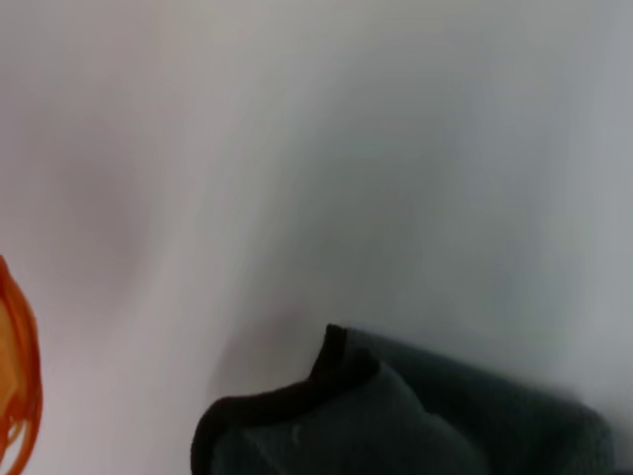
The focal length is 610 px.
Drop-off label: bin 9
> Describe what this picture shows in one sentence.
A crumpled dark cloth lies on a plain pale surface, with part of a shiny orange object visible at the left edge.
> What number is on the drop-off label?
Bin 9
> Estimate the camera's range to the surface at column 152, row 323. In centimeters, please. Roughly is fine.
24 cm.
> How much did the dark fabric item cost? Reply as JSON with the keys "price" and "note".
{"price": null, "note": "The price can't be told from the photo."}
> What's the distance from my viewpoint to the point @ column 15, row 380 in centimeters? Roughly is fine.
25 cm.
